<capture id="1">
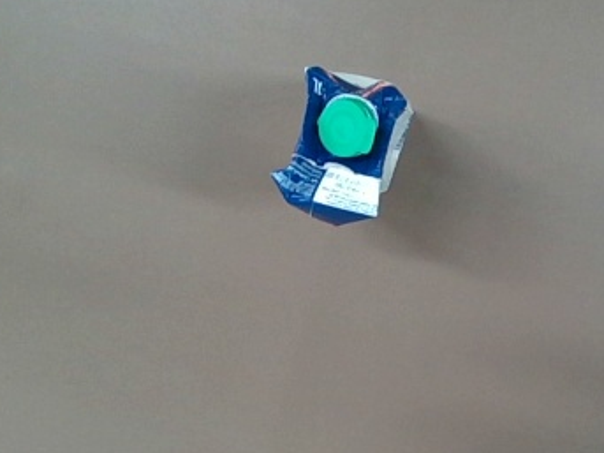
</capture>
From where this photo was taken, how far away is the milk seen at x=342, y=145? 37.3 cm
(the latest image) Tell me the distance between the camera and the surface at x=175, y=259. 61.2 cm
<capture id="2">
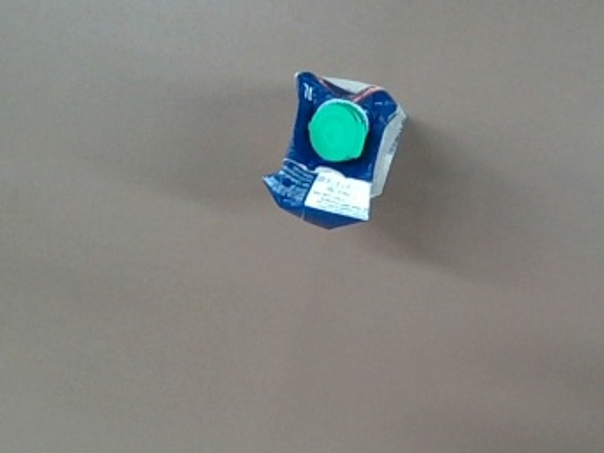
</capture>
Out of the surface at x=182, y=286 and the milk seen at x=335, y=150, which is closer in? the milk seen at x=335, y=150
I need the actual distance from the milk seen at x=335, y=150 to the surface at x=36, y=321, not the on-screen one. 38.9 cm
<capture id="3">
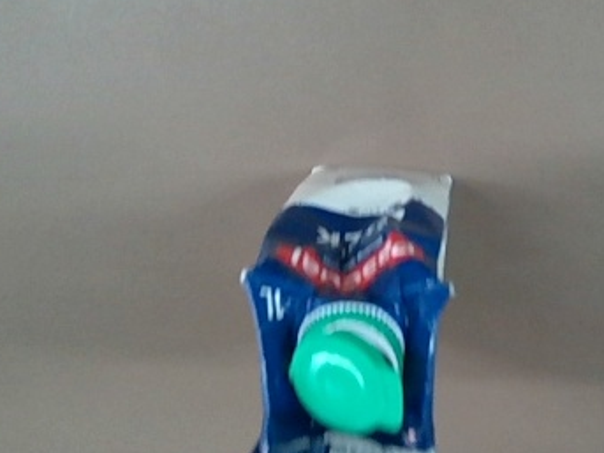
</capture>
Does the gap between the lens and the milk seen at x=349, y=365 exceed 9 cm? yes
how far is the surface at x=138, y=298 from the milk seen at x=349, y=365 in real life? 26.0 cm
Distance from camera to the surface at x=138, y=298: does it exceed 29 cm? yes
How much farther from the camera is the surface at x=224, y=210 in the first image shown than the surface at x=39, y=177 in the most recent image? 19.2 cm
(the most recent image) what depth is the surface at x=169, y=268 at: 40.6 cm
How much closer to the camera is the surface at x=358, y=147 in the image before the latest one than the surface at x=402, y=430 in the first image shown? 23.2 cm
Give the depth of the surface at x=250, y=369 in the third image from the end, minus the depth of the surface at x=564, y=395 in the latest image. 23.7 cm
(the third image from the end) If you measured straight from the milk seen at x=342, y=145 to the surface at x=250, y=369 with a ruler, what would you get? 30.6 cm
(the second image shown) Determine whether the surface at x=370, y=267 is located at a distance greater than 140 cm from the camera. no
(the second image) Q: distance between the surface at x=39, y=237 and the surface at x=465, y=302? 37.5 cm
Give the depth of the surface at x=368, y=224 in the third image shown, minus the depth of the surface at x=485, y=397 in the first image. -34.3 cm
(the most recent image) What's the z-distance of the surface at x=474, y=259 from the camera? 37.1 cm
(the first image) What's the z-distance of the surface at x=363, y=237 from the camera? 58.3 cm
